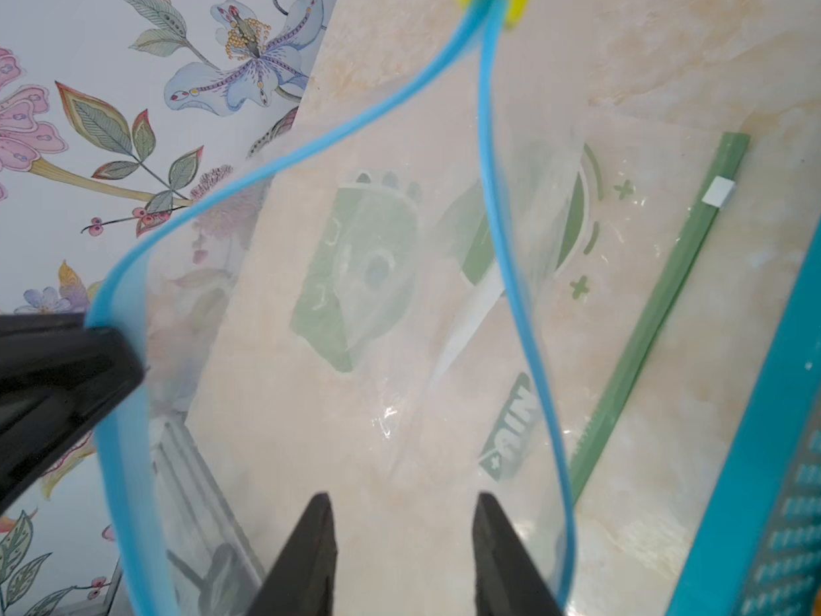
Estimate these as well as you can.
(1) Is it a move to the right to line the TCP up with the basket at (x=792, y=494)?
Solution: Yes.
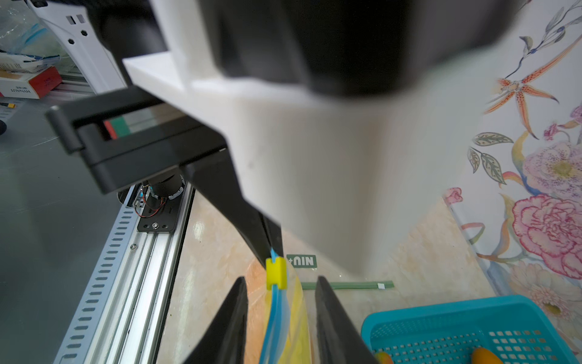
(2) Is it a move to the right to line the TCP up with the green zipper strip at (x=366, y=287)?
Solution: Yes.
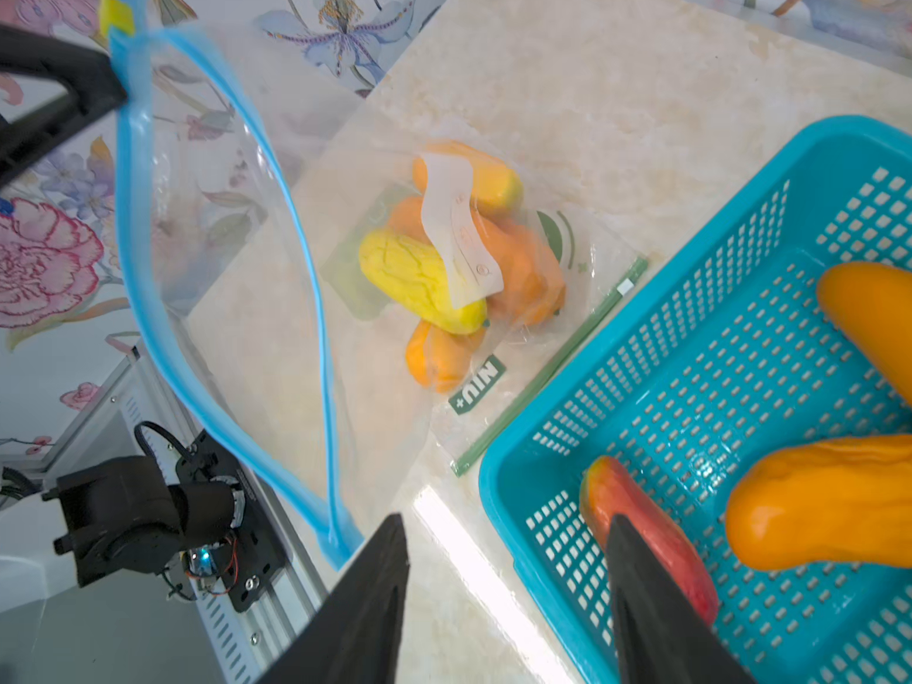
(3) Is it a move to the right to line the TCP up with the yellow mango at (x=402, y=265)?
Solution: No.
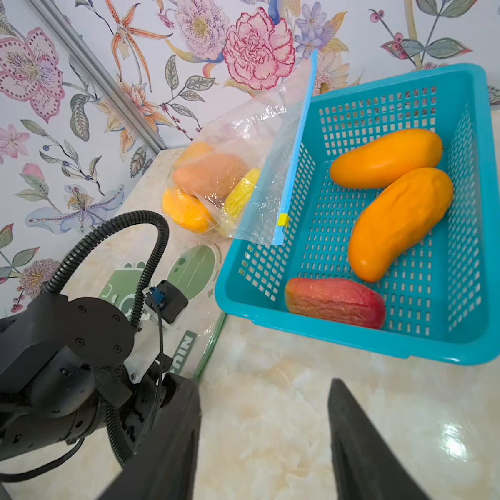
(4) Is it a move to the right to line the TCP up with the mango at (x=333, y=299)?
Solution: Yes.
